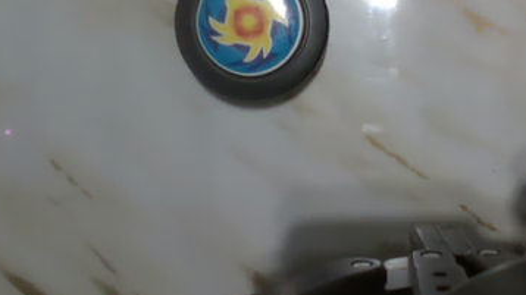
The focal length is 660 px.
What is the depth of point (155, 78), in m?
0.341
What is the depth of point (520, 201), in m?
0.340
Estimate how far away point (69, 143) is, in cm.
34.2
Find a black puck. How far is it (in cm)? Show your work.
Location: (251, 15)
Edges: (175, 25), (328, 25)
Size in the image = 328 - 175 = 153 px
True size ≈ 7.2 cm
Depth = focal length * true size / size in the image = 660 * 7.2 / 153 = 31.1 cm
